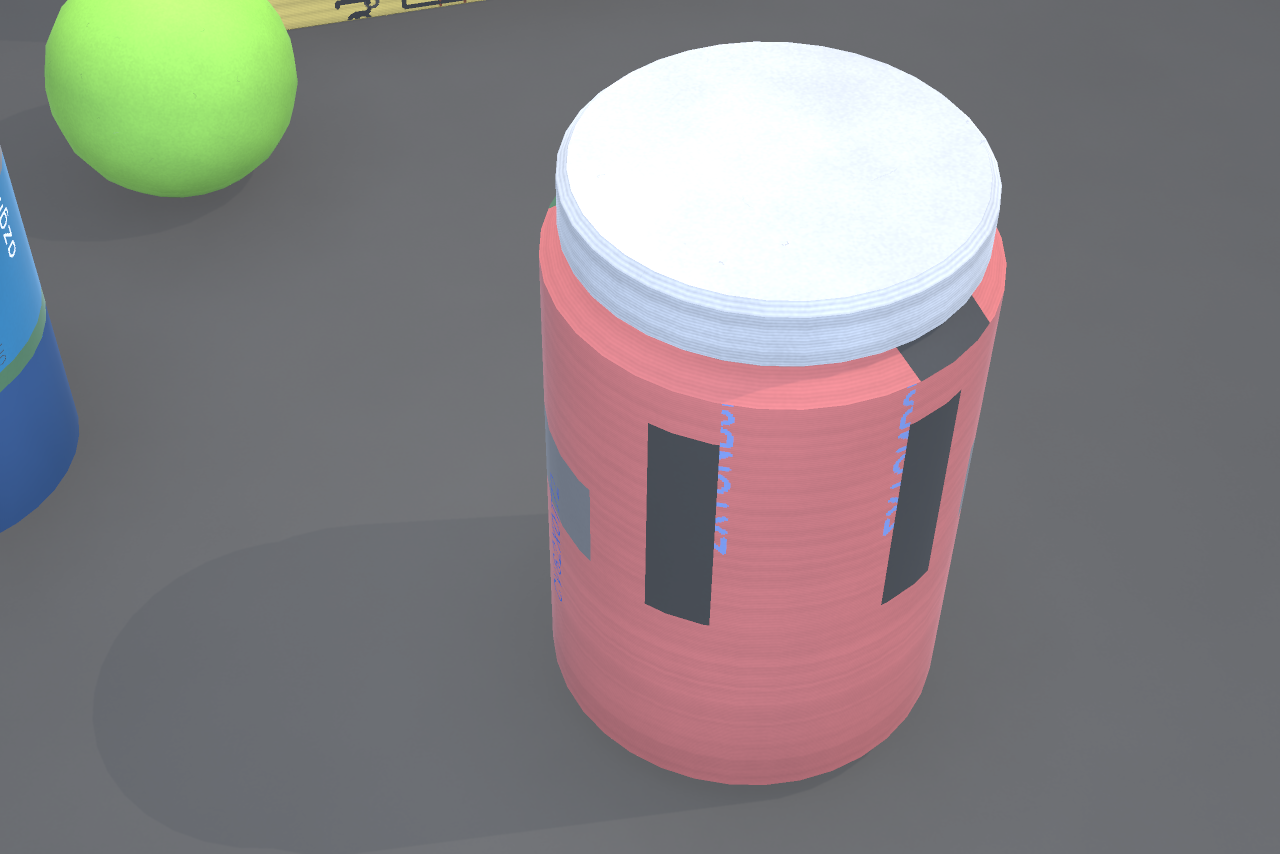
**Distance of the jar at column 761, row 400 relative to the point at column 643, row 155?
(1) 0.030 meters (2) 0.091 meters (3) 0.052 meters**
3

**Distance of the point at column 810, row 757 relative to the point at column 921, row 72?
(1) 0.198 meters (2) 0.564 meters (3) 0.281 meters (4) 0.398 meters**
3

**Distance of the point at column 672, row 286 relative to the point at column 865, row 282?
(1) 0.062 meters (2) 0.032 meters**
2

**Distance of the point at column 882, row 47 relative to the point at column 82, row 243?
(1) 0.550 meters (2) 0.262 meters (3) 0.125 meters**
2

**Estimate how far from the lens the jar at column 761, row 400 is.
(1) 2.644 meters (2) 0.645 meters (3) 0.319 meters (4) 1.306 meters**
3

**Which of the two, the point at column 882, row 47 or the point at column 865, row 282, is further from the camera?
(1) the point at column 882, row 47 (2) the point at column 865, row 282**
1

